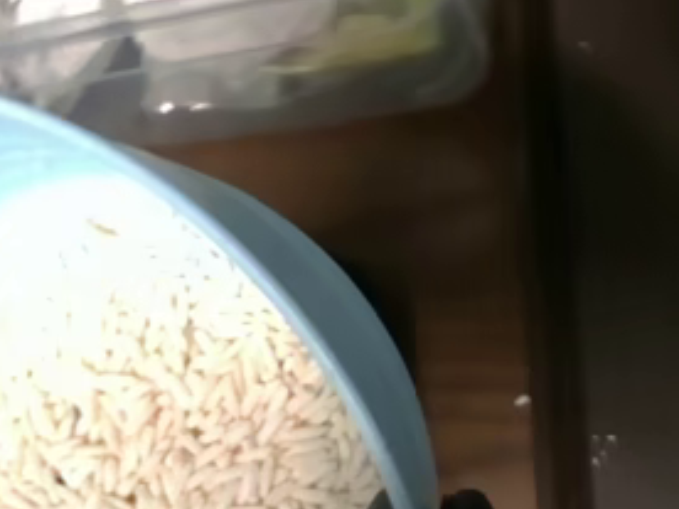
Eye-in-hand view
### Need depth of the spot at pixel [303, 146] from the camera. Report lengths in mm.
About 304 mm

### Need depth of the spot at pixel [402, 116] from the camera. Report lengths in mm.
About 288 mm

### Need depth of the spot at pixel [645, 185] from the camera. Report lengths in mm.
About 246 mm

### Need depth of the spot at pixel [552, 99] from the camera. Report lengths in mm.
About 265 mm

### Need depth of the spot at pixel [601, 102] from the camera. Report lengths in mm.
About 258 mm

### Need depth of the spot at pixel [207, 419] from the camera. Report lengths in mm.
About 131 mm

### Range to the spot at pixel [581, 104] (mm)?
About 261 mm

